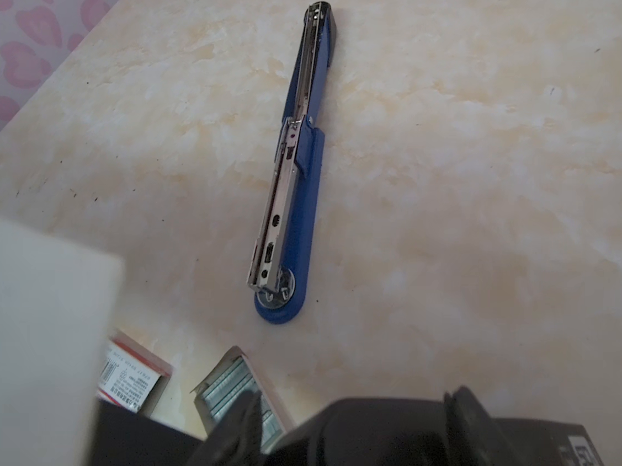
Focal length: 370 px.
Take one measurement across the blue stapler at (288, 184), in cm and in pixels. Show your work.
True size ≈ 28.0 cm
Endpoints: (272, 322), (311, 4)
Apparent size = sqrt((311 - 272)^2 + (322 - 4)^2) = 320 px
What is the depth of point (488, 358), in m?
0.208
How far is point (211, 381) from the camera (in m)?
0.245
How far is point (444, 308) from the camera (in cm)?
22.7
